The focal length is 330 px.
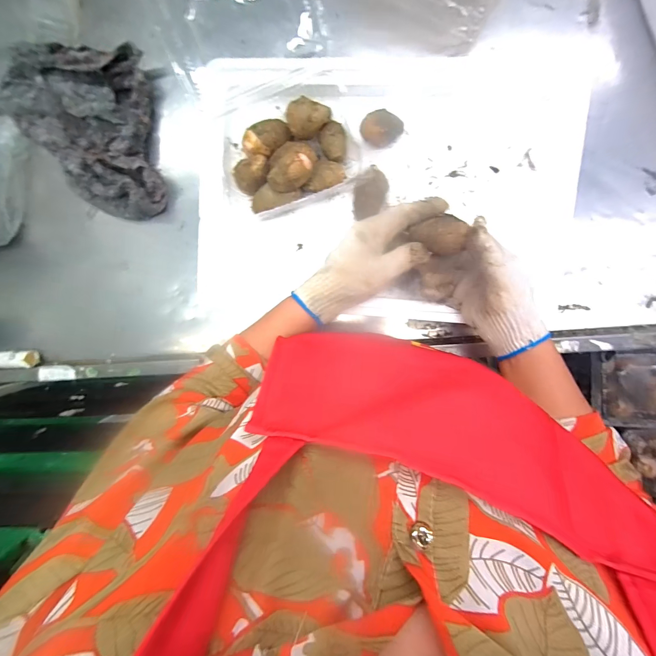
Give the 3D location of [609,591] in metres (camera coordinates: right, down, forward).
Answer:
(0.137, 0.128, 0.158)

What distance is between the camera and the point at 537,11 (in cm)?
38.4

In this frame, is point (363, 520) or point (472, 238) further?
point (472, 238)

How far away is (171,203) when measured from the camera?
479 mm

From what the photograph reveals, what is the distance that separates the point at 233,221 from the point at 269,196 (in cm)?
6.0

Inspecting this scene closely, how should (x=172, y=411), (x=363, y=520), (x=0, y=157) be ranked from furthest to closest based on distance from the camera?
(x=0, y=157) > (x=172, y=411) > (x=363, y=520)

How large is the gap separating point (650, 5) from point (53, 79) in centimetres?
73.1

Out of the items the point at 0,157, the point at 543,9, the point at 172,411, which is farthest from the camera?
the point at 0,157

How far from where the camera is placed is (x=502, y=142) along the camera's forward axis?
0.395 meters

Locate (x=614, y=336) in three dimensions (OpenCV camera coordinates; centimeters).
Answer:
(35.4, 1.0, 39.7)

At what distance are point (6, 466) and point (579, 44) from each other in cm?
83.5

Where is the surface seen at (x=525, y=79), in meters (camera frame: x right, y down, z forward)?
(0.239, -0.300, 0.390)

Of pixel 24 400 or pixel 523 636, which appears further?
pixel 24 400

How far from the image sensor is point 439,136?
40.4cm

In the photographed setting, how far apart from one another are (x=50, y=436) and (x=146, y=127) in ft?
1.538

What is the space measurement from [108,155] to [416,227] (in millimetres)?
412

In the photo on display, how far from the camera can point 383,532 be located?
0.164 metres

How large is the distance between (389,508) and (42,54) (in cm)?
63.2

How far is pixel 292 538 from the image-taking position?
0.158 meters

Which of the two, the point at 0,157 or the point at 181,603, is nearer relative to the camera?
the point at 181,603

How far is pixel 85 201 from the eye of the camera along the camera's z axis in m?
0.479

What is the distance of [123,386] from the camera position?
66.6 centimetres

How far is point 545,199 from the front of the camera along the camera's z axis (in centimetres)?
38.8
